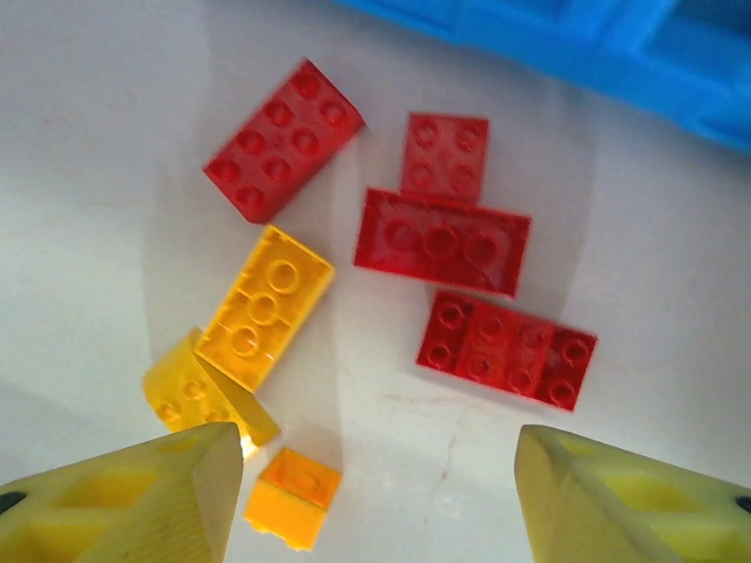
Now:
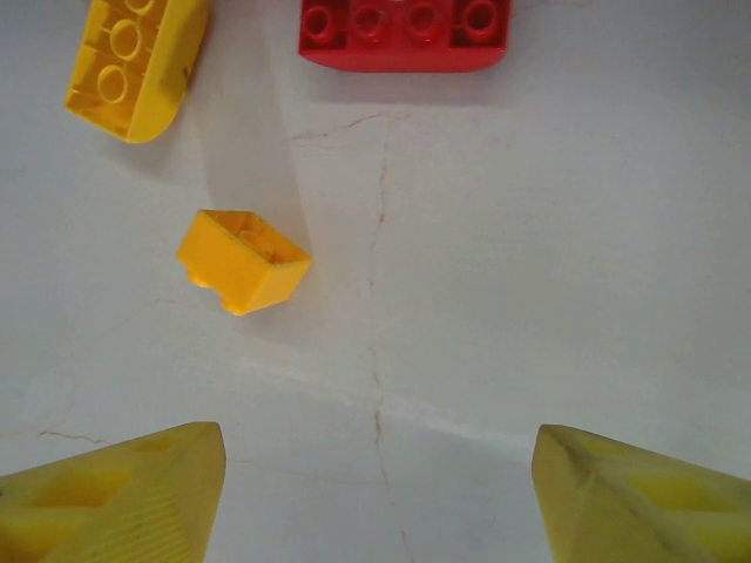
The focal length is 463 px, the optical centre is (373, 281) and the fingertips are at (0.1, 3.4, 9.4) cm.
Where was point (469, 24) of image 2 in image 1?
[554, 391]
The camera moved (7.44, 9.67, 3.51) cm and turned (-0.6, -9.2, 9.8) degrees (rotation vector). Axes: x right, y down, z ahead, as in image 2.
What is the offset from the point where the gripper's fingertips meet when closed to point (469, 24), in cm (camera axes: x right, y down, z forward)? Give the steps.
In image 1: (554, 391)
Lens distortion: small
Corrected for the turn = (554, 391) rotated by (0.6, 9.2, -9.8) degrees = (663, 353)
Disparity in y = 353 - 24 = 329 px
Pixels from centre = 353 - 281 = 72 px
Depth = (focal length * move down - pixels from centre * move ahead) / disparity = (463 * 9.67 - 72 * 3.51) / 329 = (4477.21 - 252.72) / 329 = 4224.49 / 329 = 12.8 cm
Right of the camera = (x - centre x) * depth / focal length = (469 - 373) * 12.8 / 463 = 2.7 cm
Down from the camera = (y - centre y) * depth / focal length = (24 - 281) * 12.8 / 463 = -7.1 cm
From the fingertips = (right, down, depth) - fingertips = (2.7, -7.1, 12.8) - (0.1, 3.4, 9.4) = (2.6, -10.5, 3.4) cm
Between the fingers? no
